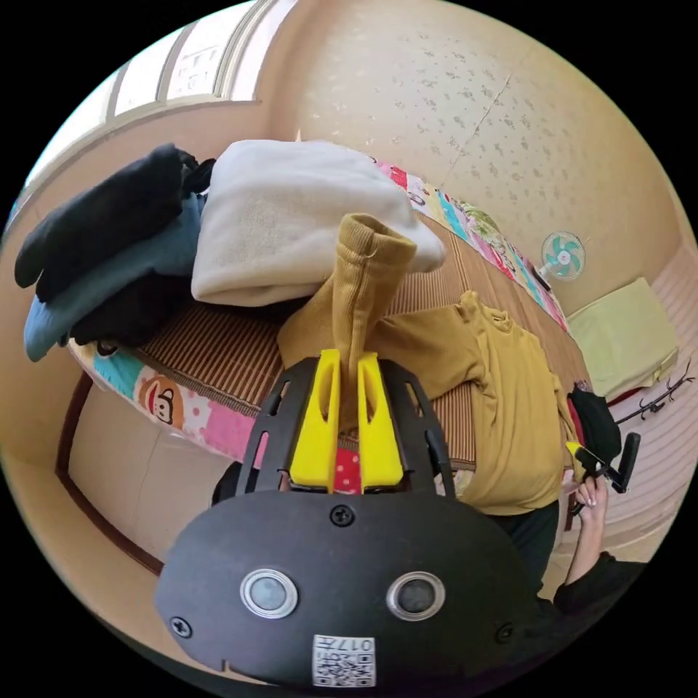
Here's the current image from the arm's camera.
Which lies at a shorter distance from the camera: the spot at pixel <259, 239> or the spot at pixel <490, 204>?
the spot at pixel <259, 239>

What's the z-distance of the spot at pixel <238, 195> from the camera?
approx. 0.139 meters

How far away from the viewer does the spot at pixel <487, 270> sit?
approx. 0.726 meters

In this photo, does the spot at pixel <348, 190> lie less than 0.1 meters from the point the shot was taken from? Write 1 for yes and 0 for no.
0

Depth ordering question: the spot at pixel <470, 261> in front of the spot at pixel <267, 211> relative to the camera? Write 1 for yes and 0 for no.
0

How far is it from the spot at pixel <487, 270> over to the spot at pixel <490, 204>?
approx. 1.024 meters

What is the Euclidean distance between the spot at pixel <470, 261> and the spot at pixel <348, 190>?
approx. 0.704 meters

